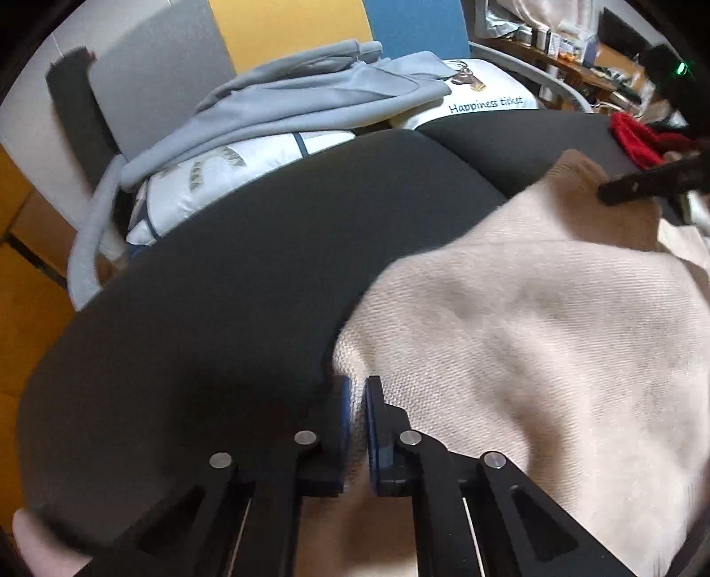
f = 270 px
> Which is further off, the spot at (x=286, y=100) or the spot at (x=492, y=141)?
spot at (x=286, y=100)
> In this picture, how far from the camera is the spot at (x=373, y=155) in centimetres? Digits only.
22.4
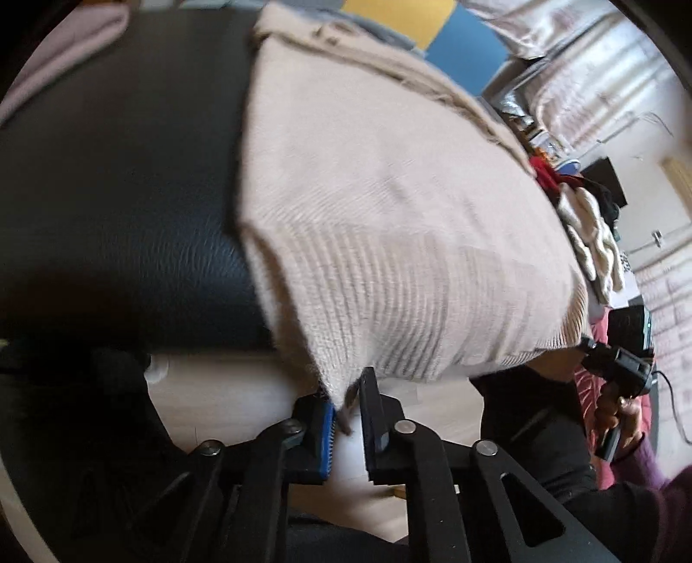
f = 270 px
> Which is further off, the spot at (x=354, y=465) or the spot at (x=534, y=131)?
spot at (x=534, y=131)
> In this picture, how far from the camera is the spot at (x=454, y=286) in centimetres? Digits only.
12.6
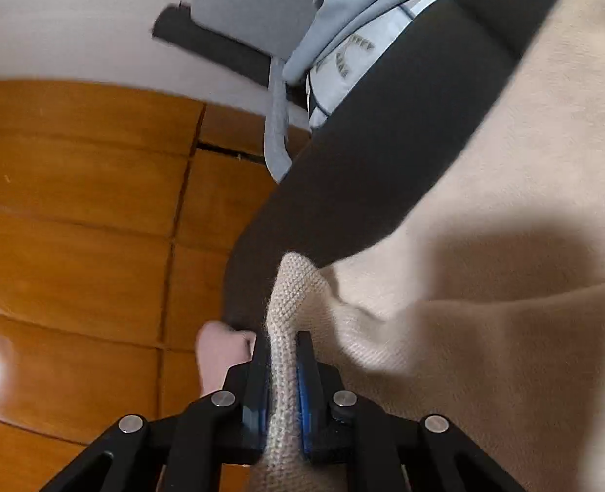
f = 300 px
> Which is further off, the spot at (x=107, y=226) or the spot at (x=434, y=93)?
spot at (x=107, y=226)
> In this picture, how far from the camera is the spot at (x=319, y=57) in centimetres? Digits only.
60.6
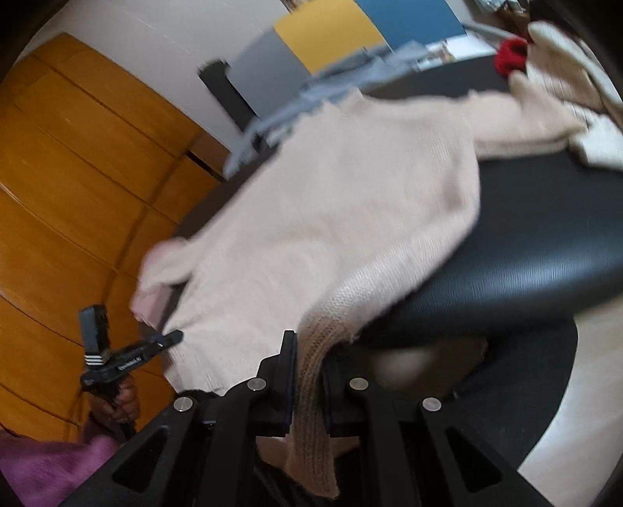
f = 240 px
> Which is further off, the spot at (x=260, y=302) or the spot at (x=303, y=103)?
spot at (x=303, y=103)
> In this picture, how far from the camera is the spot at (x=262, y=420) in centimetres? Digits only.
6.8
